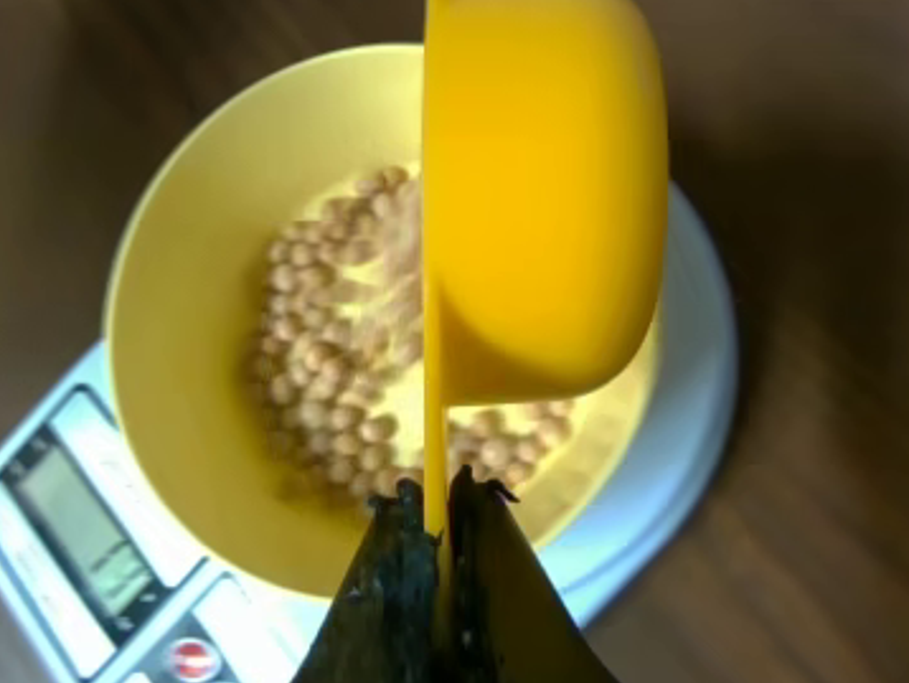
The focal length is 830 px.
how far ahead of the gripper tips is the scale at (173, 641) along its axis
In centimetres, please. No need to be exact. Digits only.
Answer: 9
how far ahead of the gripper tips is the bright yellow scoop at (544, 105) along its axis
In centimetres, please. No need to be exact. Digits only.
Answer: 2
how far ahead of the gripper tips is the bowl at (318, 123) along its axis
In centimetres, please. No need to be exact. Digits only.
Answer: 13
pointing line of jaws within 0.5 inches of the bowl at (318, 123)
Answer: no
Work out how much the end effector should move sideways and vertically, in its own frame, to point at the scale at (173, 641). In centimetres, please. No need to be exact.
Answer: left: 7, down: 12
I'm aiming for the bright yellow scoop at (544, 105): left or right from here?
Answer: right
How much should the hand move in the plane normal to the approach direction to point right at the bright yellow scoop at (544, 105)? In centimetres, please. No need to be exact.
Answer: right: 1, up: 5
